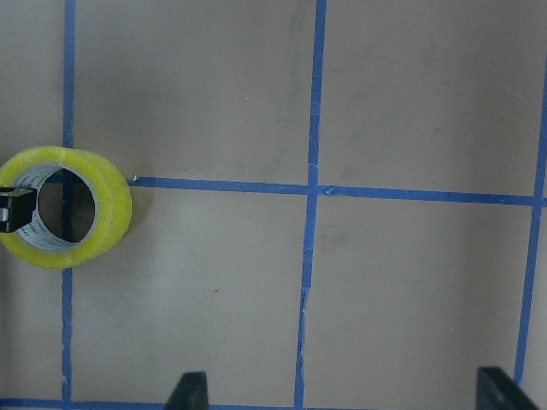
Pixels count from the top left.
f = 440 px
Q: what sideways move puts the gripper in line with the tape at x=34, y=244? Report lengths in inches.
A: Left by 10.4in.
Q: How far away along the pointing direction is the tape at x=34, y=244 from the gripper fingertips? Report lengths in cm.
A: Roughly 24.7cm.
